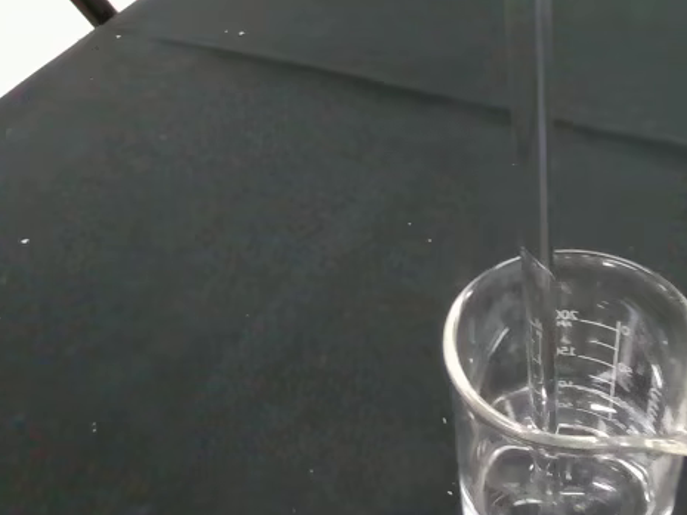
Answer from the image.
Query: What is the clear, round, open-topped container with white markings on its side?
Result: It is a glass beaker with a measuring scale.
Query: For this photo, is point (209,480) or point (491,52) closer to the camera?
Result: point (209,480)
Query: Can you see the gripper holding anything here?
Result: No, the gripper isn't visible
Query: What distance is the rod near (532,112) from the camera at? Roughly is fine.
Result: ~0.46 metres
Query: please estimate depth for point (309,230)
Roughly is fine.
Result: ~0.42 metres
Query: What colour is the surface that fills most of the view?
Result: Very dark grey or black
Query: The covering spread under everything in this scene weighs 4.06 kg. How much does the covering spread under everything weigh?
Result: The covering weighs 4.06 kg.
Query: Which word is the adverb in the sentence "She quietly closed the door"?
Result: Quietly
